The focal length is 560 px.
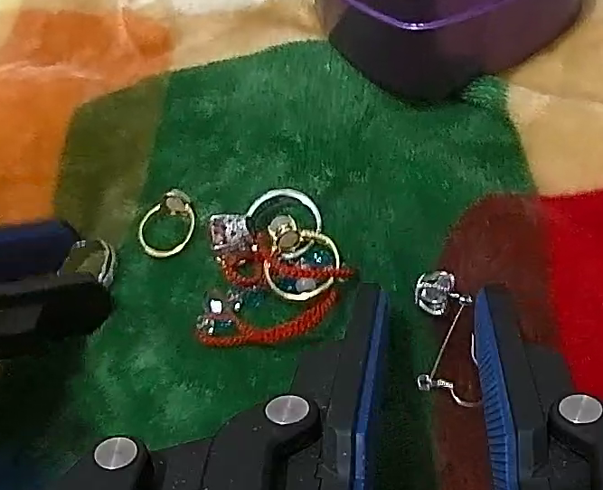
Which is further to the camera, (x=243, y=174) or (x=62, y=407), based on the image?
(x=243, y=174)

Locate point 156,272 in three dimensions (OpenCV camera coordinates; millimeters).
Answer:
(-41, 8, 153)

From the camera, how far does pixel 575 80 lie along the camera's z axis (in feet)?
0.471

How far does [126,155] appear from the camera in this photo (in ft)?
0.603

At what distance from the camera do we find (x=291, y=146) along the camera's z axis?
0.166 metres

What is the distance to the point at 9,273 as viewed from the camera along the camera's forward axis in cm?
15.5

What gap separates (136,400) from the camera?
0.130m

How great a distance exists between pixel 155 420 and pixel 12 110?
0.425ft

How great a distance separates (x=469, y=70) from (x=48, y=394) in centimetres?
14.8

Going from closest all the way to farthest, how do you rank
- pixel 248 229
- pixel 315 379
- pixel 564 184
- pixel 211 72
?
pixel 315 379 < pixel 564 184 < pixel 248 229 < pixel 211 72

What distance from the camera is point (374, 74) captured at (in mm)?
163

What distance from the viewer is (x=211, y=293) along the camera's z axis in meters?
0.143

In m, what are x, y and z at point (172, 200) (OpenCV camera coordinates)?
(-0.040, -0.013, 0.167)

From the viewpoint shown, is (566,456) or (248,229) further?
(248,229)

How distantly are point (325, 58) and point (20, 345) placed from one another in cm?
13.3

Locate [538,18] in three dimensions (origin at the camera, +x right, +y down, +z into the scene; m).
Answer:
(0.070, -0.068, 0.147)

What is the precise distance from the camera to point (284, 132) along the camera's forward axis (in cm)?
17.0

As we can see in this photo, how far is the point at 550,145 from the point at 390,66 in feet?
0.169

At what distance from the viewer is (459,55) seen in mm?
144

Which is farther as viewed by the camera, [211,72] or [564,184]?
[211,72]

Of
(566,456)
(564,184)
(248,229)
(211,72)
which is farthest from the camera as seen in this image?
(211,72)

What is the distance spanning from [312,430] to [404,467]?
0.038 m
